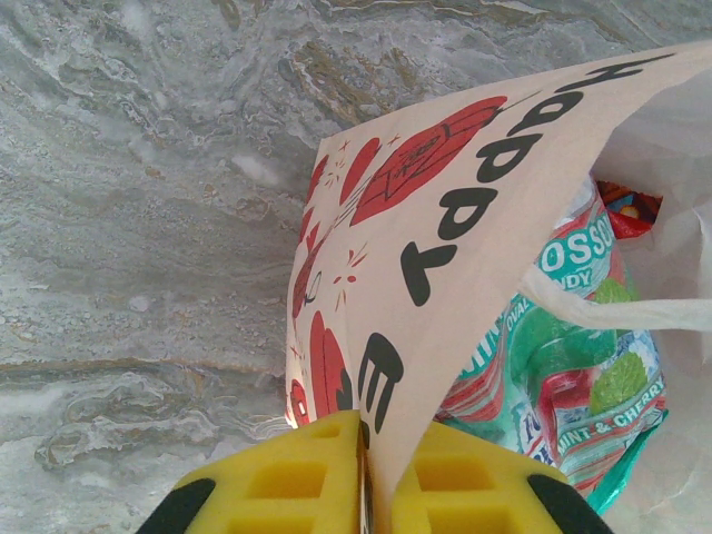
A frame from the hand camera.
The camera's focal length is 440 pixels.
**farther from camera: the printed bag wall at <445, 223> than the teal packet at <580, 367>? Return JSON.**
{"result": false}

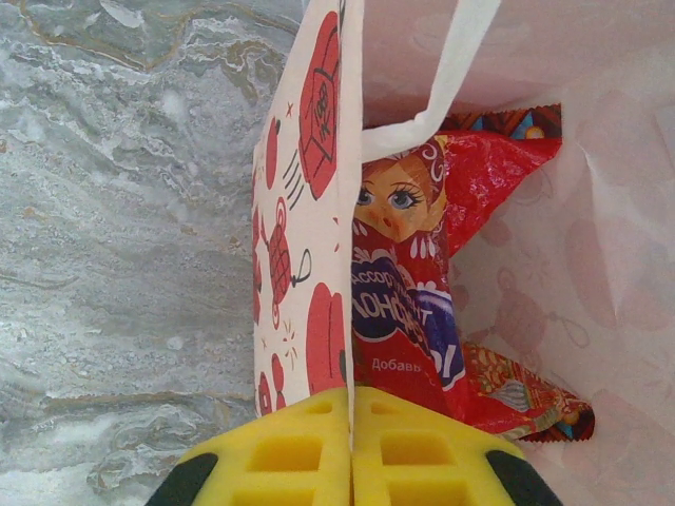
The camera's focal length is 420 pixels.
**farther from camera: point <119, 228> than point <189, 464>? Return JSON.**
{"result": true}

